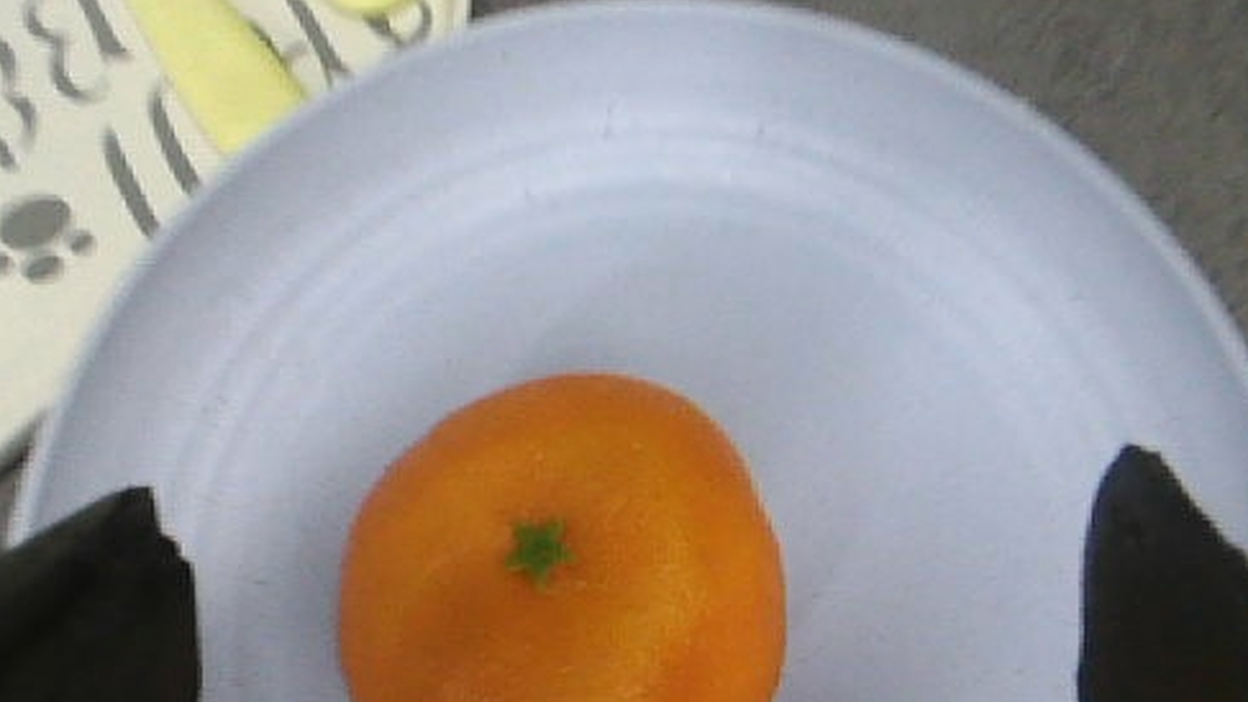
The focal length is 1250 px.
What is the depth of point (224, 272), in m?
0.239
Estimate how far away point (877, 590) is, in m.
0.245
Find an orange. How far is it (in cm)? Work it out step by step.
Location: (562, 598)
Opposite edges: (342, 609), (782, 609)
Apparent span = 782 - 342 = 440 px
Real span ≈ 6.7 cm
Depth = focal length * real span / apparent span = 1250 * 6.7 / 440 = 19.0 cm
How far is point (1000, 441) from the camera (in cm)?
25.5
